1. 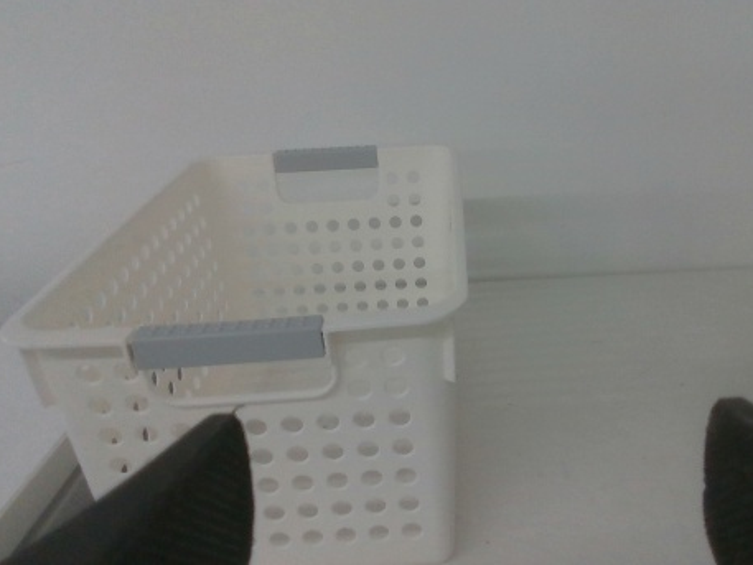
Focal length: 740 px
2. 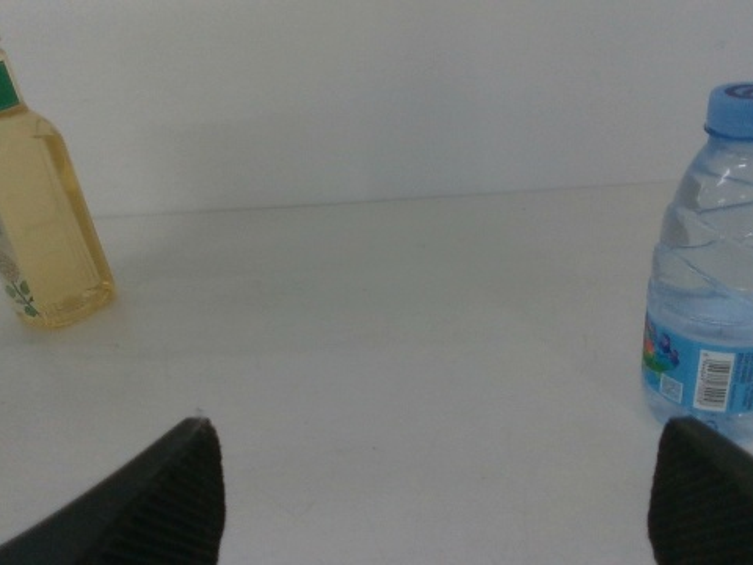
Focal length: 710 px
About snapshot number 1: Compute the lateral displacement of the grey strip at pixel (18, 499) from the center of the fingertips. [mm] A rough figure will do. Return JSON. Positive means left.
{"left_mm": 242}
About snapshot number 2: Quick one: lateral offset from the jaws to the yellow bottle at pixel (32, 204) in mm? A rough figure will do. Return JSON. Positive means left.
{"left_mm": 242}
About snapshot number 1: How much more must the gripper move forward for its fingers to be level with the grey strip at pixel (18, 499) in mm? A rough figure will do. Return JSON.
{"value_mm": 236}
